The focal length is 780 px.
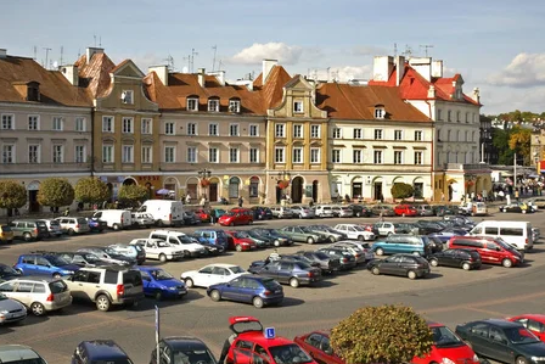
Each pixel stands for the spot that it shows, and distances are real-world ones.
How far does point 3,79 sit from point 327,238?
34.1 metres

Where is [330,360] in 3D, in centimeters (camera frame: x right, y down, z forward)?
(163, 504, 2216)

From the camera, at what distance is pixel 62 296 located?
3037 cm

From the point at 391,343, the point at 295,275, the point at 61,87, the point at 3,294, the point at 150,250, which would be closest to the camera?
the point at 391,343

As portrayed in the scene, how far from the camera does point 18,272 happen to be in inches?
1398

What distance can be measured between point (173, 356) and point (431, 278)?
942 inches

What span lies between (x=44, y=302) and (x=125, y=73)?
49.3 meters

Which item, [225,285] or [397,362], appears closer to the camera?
[397,362]

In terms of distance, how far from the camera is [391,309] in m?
18.4

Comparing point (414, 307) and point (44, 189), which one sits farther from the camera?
point (44, 189)

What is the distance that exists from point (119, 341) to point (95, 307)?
6.30m

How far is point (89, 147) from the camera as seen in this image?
244 ft

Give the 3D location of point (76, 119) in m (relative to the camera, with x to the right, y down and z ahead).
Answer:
(-18.53, -5.85, 73.25)

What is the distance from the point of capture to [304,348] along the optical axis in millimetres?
23177

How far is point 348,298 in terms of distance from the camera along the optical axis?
3516 cm

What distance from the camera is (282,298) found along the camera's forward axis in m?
33.3

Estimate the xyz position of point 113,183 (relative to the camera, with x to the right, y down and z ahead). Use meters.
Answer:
(-15.46, 0.12, 75.81)

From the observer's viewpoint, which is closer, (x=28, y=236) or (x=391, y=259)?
(x=391, y=259)

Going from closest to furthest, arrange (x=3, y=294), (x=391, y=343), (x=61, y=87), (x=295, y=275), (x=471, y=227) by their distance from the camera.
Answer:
1. (x=391, y=343)
2. (x=3, y=294)
3. (x=295, y=275)
4. (x=471, y=227)
5. (x=61, y=87)

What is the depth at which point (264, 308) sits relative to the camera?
1278 inches

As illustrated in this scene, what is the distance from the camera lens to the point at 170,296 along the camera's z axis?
33.8 metres

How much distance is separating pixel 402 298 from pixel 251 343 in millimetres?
14965

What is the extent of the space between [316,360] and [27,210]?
5128cm
